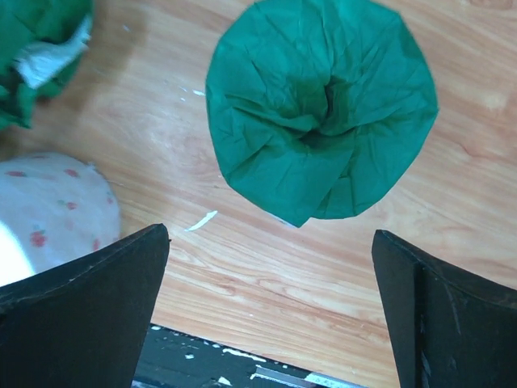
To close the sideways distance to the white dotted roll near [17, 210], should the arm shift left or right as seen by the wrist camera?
left
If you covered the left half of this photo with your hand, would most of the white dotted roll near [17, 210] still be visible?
no
